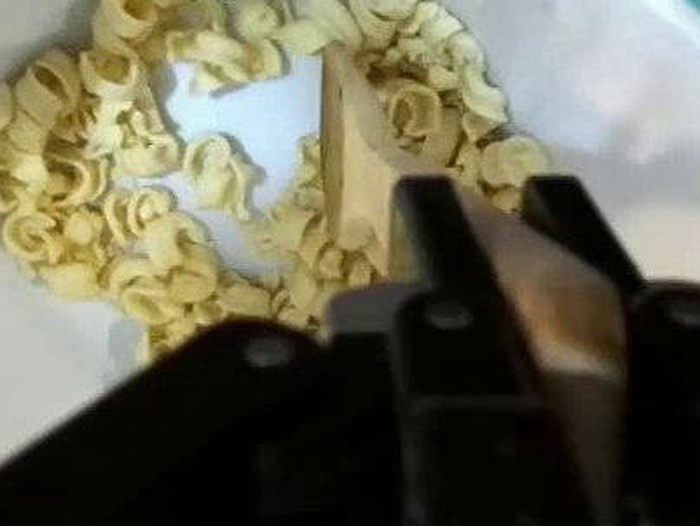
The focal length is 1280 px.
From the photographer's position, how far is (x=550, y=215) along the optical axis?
6.30 inches

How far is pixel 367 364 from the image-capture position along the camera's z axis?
0.13 m

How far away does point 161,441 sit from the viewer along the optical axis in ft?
0.35

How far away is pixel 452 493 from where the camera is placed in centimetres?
9.7

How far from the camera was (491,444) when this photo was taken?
0.336ft

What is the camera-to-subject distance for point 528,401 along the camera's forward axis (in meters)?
0.11
